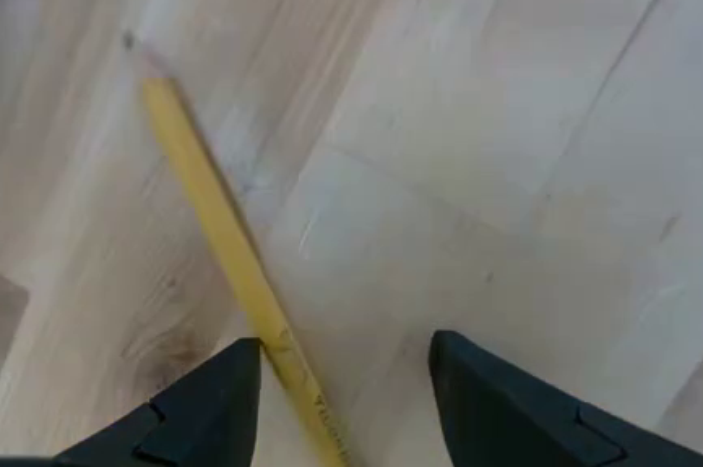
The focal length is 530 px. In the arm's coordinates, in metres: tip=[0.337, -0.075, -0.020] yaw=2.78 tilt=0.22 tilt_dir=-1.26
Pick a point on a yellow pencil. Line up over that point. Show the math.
Yellow pencil: at (177, 137)
Spot straight below the gripper: (351, 363)
Error right in the picture ≈ -0.030 m
Error up in the picture ≈ 0.045 m
Picture right, in the arm's axes = (cos(yaw), sin(yaw)) = (cos(2.78), sin(2.78)) = (-0.935, 0.354)
Picture up, in the arm's axes = (-sin(yaw), cos(yaw)) = (-0.354, -0.935)
Move = error right * picture right + error up * picture up = -0.030 * (-0.935, 0.354) + 0.045 * (-0.354, -0.935) = (0.012, -0.053) m
Target = tip + move = (0.337, -0.075) + (0.012, -0.053) = (0.349, -0.128) m
Distance to move = sqrt(0.012^2 + (-0.053)^2) = 0.054 m
Lined up before moving (within 0.02 m)? 0.054 >= 0.02, so no
